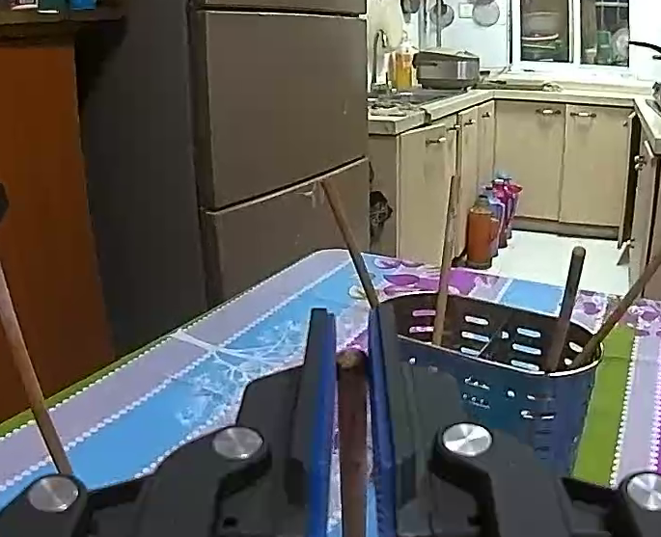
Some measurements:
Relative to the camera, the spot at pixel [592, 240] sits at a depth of 118 inches.
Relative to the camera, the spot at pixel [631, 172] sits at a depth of 106 inches.
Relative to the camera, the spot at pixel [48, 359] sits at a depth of 41 inches.
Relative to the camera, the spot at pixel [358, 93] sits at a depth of 54 inches.
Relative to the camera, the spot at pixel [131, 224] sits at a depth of 45 inches.
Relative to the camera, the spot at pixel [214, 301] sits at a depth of 43 inches.
